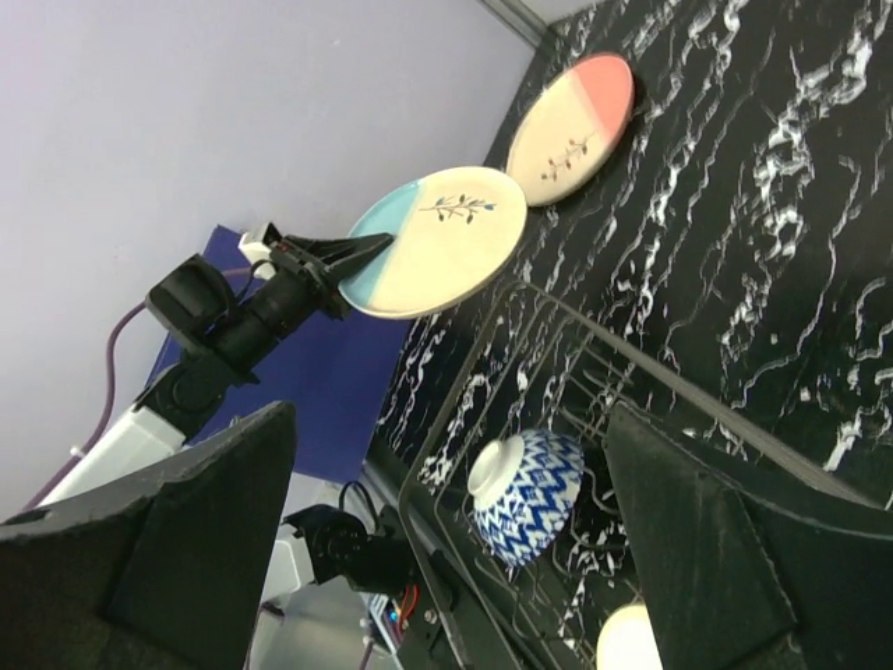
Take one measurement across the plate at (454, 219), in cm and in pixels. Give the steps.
Real size ≈ 20.6 cm
Edges: (342, 294), (522, 191)
Apparent size = √((522 - 342)² + (294 - 191)²) = 207 px
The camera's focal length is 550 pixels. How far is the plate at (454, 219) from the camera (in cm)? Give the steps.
Distance = focal length × real size / apparent size = 550 × 20.6 / 207 = 54.7 cm
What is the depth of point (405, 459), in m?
0.74
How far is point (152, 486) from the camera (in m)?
0.09
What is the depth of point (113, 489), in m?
0.09
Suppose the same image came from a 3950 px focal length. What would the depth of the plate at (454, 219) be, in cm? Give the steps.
Distance = focal length × real size / apparent size = 3950 × 20.6 / 207 = 393.1 cm
